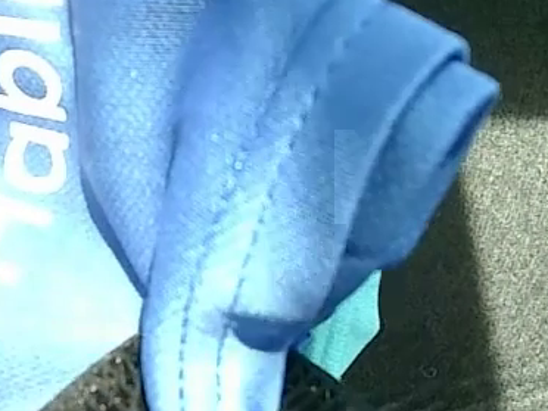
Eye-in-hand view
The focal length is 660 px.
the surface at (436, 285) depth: 0.257 metres.
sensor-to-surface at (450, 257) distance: 0.259 metres.
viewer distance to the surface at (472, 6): 0.276 metres.
